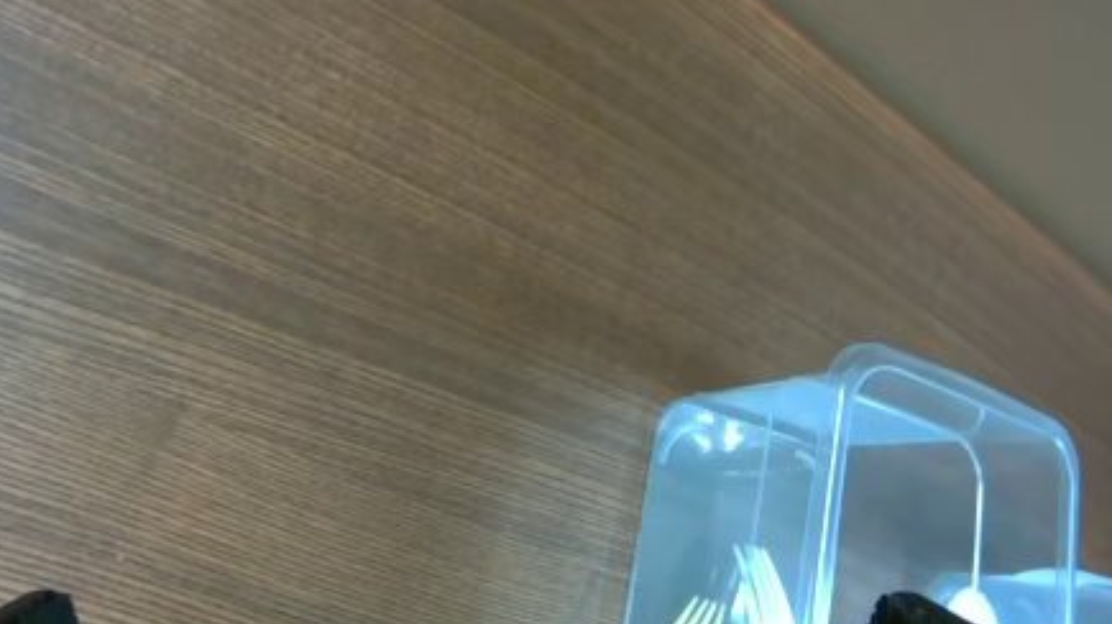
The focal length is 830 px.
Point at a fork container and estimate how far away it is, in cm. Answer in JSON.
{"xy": [872, 466], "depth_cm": 39.7}
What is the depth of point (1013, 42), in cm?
38.3
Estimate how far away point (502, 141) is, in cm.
32.4
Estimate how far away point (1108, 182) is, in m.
0.450
